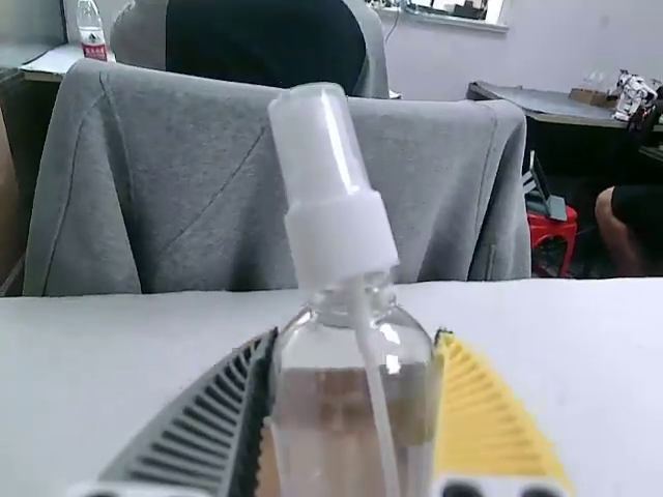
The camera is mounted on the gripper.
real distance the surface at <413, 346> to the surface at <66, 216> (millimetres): 431
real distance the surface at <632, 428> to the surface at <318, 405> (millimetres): 364
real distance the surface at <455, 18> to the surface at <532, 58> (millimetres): 460
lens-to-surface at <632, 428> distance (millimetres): 366
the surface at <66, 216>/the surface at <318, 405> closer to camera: surface at <318, 405>
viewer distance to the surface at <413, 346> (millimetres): 110
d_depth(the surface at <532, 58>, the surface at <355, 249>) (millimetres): 2241
